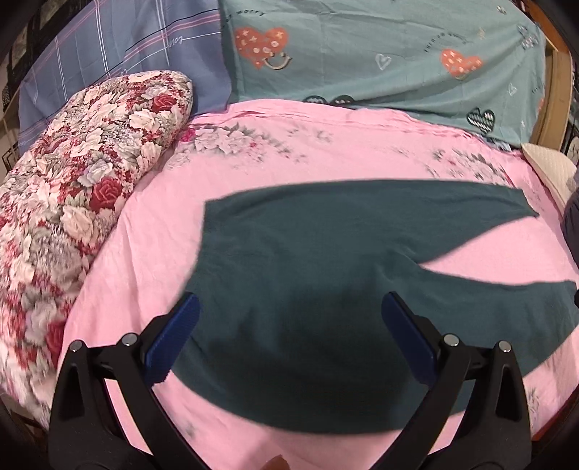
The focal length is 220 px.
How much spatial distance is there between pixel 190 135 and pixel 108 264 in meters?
0.386

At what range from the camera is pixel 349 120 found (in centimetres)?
50.4

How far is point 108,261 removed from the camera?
231 mm

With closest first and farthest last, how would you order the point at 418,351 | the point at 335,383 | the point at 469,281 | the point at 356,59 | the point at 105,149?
the point at 418,351, the point at 335,383, the point at 469,281, the point at 105,149, the point at 356,59

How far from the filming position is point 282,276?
0.738 ft

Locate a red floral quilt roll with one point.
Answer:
(72, 181)

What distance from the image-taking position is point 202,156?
16.63 inches

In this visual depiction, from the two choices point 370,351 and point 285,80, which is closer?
point 370,351

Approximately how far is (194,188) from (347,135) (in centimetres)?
34.0

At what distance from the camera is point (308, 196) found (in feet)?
1.030

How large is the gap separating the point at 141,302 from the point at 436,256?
0.365 meters

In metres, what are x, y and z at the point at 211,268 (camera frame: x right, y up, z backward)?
(-0.085, -0.042, -0.230)

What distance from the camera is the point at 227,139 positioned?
0.464 meters

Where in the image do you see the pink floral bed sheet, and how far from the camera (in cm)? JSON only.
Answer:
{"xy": [290, 152], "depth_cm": 41.2}

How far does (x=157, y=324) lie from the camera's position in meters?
0.075

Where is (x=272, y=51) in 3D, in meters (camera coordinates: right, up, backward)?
(-0.045, 0.487, -0.461)

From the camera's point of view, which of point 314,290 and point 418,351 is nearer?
point 418,351

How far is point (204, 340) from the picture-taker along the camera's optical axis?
0.176 metres

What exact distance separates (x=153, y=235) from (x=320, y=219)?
0.778 feet
